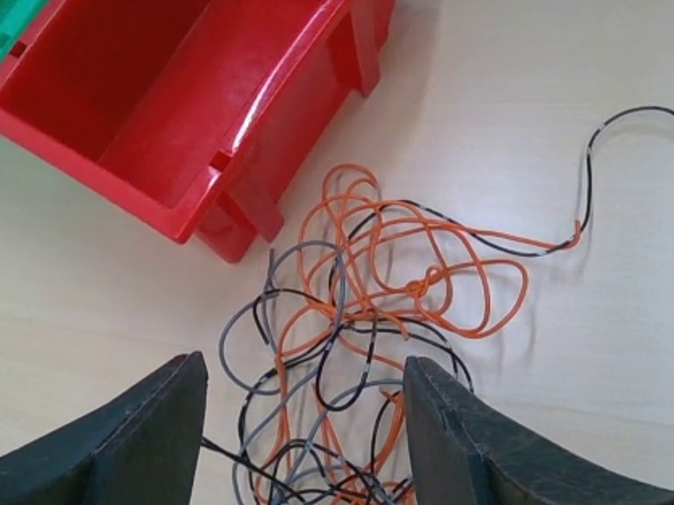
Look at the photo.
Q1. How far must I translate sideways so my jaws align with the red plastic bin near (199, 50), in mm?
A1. Left 66mm

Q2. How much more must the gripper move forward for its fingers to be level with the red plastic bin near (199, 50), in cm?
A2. 25.0cm

